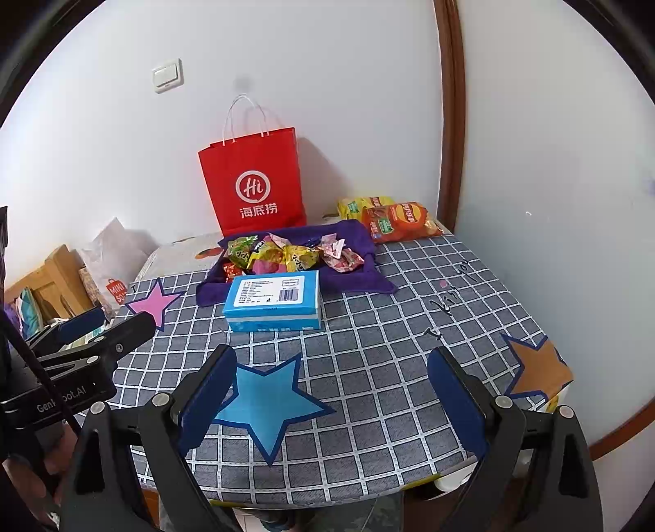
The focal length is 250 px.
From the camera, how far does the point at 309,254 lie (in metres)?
0.504

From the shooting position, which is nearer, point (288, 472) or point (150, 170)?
point (288, 472)

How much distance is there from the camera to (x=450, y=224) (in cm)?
80.8

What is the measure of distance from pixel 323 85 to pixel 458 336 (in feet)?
2.188

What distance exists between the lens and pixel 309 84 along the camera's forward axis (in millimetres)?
519

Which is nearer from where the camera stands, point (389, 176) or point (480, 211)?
point (480, 211)

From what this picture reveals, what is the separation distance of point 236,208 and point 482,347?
61.1 centimetres

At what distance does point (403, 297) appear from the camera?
17.81 inches

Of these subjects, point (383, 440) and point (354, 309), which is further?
point (354, 309)

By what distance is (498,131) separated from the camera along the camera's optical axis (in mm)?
466

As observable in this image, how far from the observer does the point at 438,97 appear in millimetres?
576

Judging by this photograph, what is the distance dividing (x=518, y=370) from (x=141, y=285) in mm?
837

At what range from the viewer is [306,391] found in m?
0.319

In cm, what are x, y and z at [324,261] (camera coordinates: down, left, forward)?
(-3.5, 1.8, 54.3)

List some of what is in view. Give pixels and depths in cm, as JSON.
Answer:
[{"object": "blue box", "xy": [273, 301], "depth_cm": 38.7}, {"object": "purple cloth", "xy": [356, 278], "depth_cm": 45.9}, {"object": "red paper bag", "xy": [254, 184], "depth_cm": 55.1}]

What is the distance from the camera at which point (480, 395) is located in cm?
7.3

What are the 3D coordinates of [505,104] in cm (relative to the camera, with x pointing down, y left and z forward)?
(-43.1, -42.9, 40.0)

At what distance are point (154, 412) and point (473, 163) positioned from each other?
83.5 centimetres
